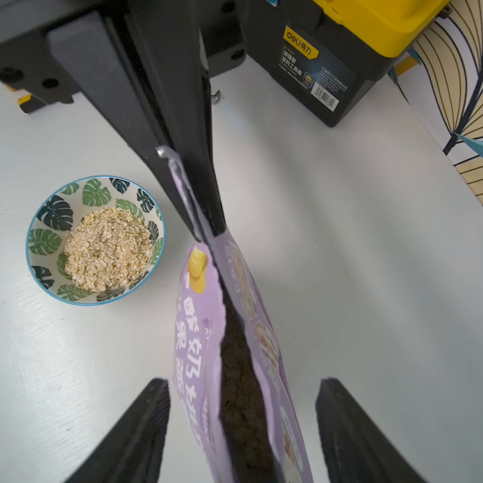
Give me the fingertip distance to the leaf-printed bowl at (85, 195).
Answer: 26 cm
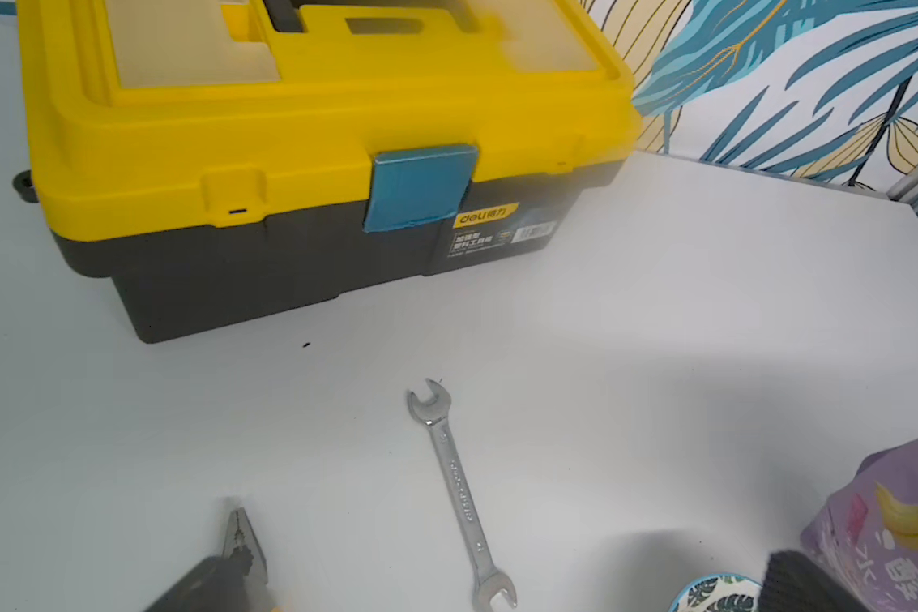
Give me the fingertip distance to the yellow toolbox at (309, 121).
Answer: 23 cm
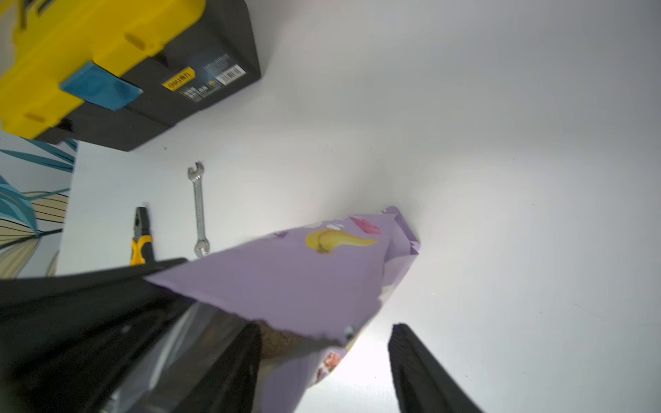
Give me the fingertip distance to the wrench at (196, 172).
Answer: 39 cm
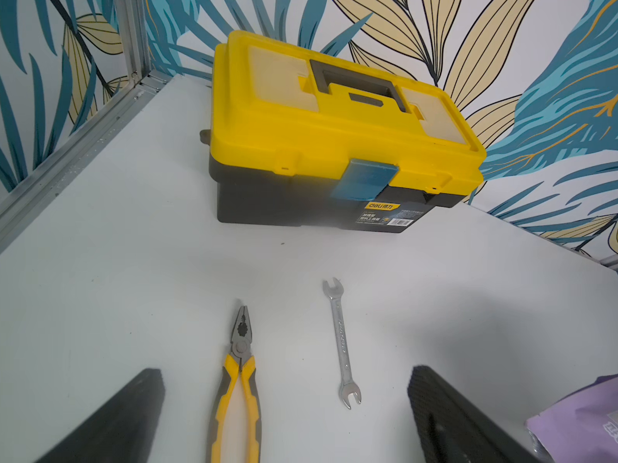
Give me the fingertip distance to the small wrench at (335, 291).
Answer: 29 cm
